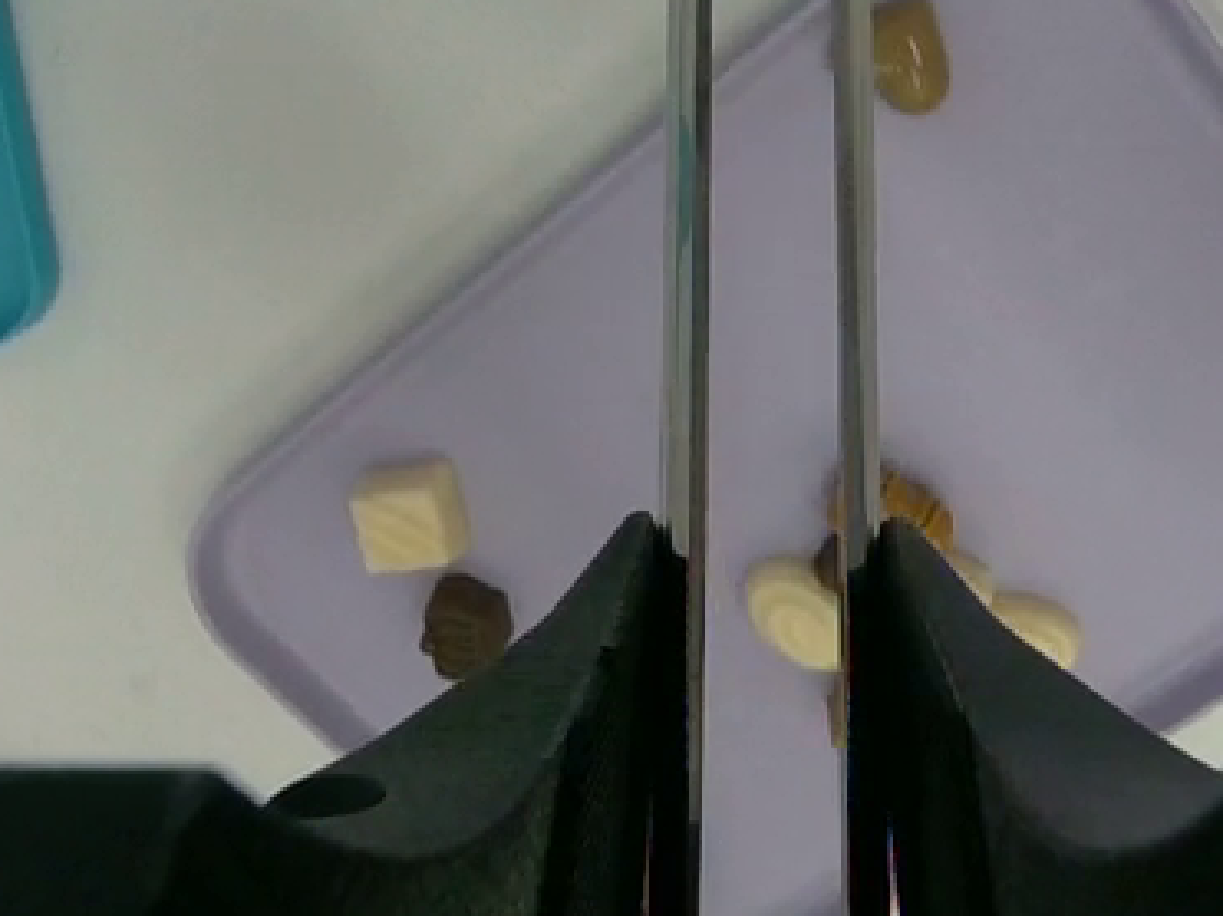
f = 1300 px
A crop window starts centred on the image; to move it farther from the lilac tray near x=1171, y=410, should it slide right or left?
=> left
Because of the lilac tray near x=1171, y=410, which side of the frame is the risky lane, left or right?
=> right
